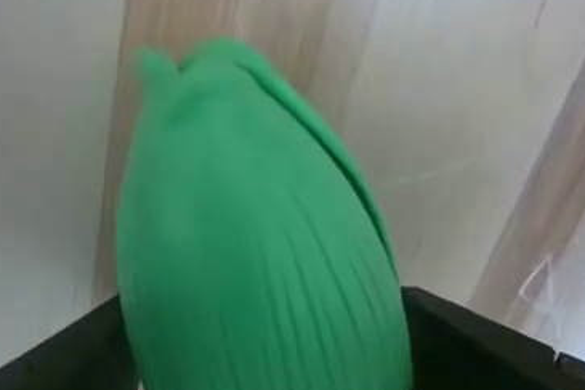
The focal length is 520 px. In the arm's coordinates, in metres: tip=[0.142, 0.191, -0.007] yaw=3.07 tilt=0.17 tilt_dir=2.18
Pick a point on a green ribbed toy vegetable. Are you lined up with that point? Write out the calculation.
Green ribbed toy vegetable: at (260, 280)
Where the gripper would land: (271, 308)
Gap right in the image ~ -0.008 m
Gap up in the image ~ 0.026 m
Image right, in the arm's axes = (cos(yaw), sin(yaw)) = (cos(3.07), sin(3.07)) = (-0.997, 0.072)
Image up, in the arm's axes = (-sin(yaw), cos(yaw)) = (-0.072, -0.997)
Move = gap right * image right + gap up * image up = -0.008 * (-0.997, 0.072) + 0.026 * (-0.072, -0.997) = (0.006, -0.026) m
Goal = tip + move = (0.142, 0.191) + (0.006, -0.026) = (0.148, 0.165) m
Length of the move = sqrt(0.006**2 + (-0.026)**2) = 0.027 m
Lined up (within 0.02 m)? 0.027 >= 0.02, so no
